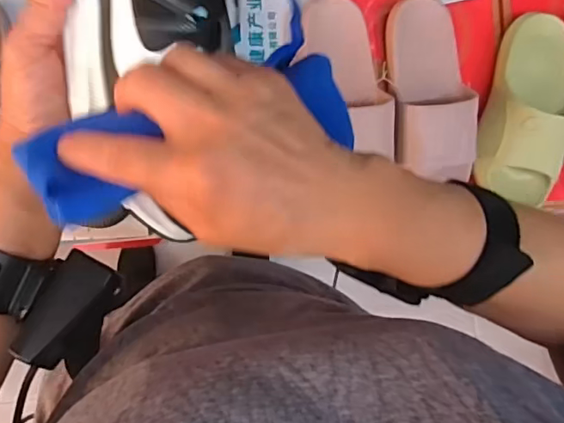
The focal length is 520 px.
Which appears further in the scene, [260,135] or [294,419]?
[260,135]

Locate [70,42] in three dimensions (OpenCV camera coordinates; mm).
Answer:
(-125, -99, 293)

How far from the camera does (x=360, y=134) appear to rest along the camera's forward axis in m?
0.607

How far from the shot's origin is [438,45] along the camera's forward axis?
0.639 m

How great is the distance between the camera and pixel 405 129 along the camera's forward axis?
0.602 metres

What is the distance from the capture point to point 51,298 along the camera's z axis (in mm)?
304

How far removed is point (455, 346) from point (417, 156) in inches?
15.40

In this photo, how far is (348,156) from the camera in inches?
10.00

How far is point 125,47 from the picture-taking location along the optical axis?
0.284 m

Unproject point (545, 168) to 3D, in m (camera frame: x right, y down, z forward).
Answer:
(0.307, -0.052, 0.640)

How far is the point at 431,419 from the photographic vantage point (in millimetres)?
216

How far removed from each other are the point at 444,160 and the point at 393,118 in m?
0.078

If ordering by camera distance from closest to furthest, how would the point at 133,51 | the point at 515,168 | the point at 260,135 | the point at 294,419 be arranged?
the point at 294,419 < the point at 260,135 < the point at 133,51 < the point at 515,168

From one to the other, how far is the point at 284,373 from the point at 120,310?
0.248 meters

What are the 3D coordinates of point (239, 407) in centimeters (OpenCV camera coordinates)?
(-1.8, 7.7, 21.0)

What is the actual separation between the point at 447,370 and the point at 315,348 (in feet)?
0.183

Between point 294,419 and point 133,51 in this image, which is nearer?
point 294,419

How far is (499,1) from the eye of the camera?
0.682m

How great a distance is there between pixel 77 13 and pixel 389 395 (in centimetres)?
25.7

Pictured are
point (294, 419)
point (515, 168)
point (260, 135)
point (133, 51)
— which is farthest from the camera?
point (515, 168)

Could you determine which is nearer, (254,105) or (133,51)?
(254,105)

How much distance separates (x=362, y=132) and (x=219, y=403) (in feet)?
1.464

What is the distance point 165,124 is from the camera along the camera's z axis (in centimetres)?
23.5
